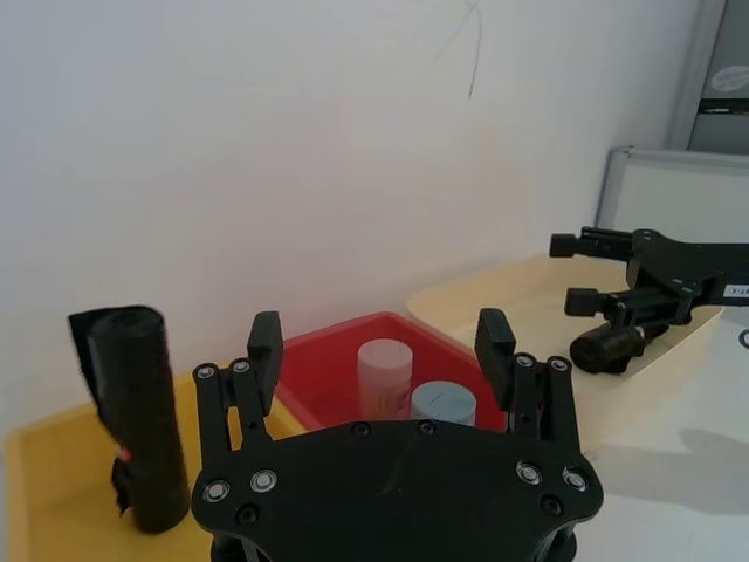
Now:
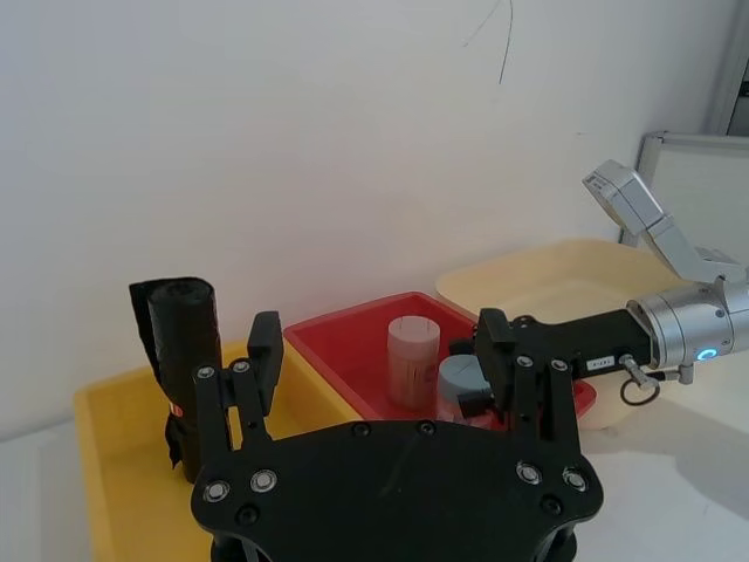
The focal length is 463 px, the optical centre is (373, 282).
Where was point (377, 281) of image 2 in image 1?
[346, 301]
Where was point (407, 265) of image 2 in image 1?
[378, 283]
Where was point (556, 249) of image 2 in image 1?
[528, 265]
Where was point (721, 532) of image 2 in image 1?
out of view
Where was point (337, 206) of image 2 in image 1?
[303, 224]
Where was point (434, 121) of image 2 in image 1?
[404, 134]
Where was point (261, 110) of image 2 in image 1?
[219, 122]
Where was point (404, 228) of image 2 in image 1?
[374, 246]
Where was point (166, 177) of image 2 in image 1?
[113, 194]
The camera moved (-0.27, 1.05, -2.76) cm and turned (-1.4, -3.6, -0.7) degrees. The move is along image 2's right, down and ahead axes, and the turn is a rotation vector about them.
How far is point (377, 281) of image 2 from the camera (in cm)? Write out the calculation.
Match in image 1: (346, 301)
Lens distortion: small
With the camera's turn undone = (346, 301) rotated by (1.4, 3.6, 0.7) degrees = (375, 289)
Shift in y = 289 - 281 = 8 px, too small to triangulate
Estimated depth: about 61.4 cm
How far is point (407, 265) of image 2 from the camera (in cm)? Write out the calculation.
Match in image 1: (378, 283)
Lens distortion: small
With the camera's turn undone = (378, 283) rotated by (1.4, 3.6, 0.7) degrees = (407, 272)
Shift in y = 272 - 265 = 7 px, too small to triangulate
Estimated depth: about 63.0 cm
